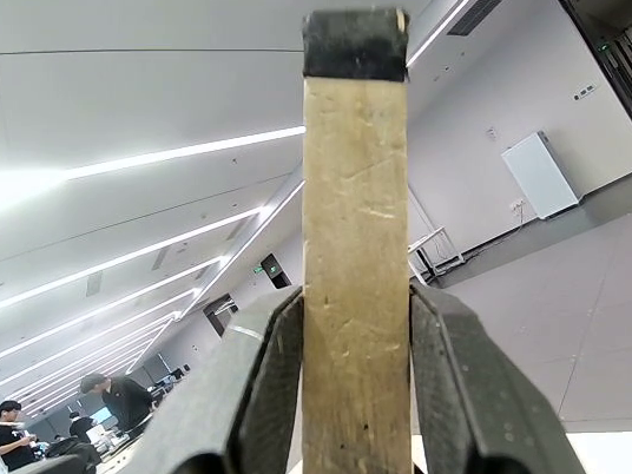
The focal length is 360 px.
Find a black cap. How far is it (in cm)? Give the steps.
Position in the image: (355, 46)
Edges: (303, 45), (407, 45)
Span in pixels = 407 - 303 = 104 px
Real span ~ 2.8 cm
Depth = focal length * real span / span in pixels = 360 * 2.8 / 104 = 9.7 cm
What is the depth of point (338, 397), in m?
0.091
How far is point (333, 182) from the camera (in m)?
0.095
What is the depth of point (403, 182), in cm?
9.5
